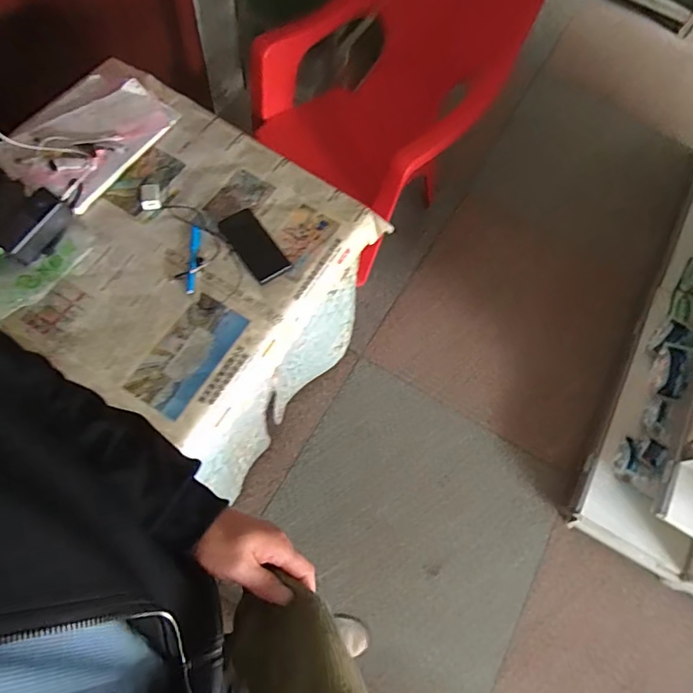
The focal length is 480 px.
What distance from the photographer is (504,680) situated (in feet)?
4.265

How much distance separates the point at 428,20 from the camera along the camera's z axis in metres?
1.476

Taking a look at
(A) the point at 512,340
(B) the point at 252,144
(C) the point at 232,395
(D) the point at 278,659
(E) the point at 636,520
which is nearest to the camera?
(D) the point at 278,659

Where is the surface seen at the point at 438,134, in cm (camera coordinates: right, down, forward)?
(23.4, -53.7, 122.7)

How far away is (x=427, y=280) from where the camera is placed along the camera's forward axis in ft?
5.574

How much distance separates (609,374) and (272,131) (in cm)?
133.0

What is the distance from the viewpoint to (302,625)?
41.5 centimetres

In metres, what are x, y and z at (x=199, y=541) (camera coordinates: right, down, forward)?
(-0.128, 0.169, 0.420)

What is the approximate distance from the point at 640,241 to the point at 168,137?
1.817 metres

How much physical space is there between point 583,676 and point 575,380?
83.8 centimetres

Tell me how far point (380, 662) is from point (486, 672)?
0.950 feet

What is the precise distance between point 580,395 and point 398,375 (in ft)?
1.941

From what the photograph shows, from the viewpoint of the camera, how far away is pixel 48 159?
35.64 inches

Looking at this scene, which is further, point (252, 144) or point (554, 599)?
point (554, 599)

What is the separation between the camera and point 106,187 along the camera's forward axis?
0.929m

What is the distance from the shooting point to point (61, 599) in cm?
24.4

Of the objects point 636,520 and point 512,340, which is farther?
point 512,340

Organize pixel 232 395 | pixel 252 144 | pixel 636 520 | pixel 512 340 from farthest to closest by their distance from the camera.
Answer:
pixel 512 340, pixel 636 520, pixel 252 144, pixel 232 395

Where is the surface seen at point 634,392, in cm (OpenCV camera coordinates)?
(89.2, 14.3, 149.9)

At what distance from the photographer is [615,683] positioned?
4.275ft

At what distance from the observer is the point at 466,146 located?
6.454 ft

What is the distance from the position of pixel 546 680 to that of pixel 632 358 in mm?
976
